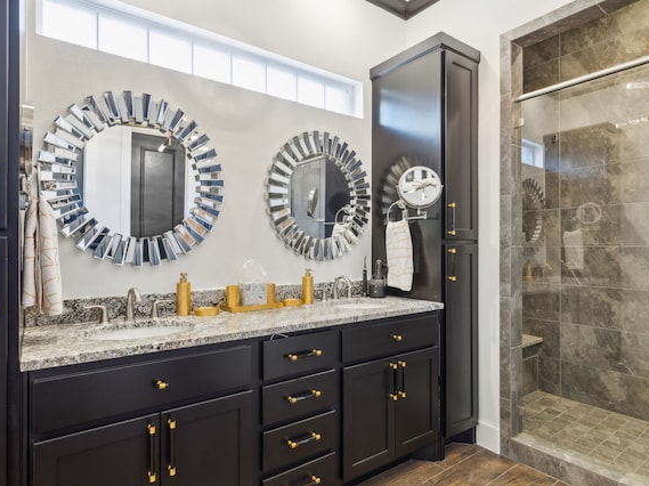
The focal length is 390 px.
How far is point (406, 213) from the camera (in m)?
2.629
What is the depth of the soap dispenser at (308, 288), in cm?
247.3
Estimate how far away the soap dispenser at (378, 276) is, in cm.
274.0
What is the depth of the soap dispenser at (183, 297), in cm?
204.3
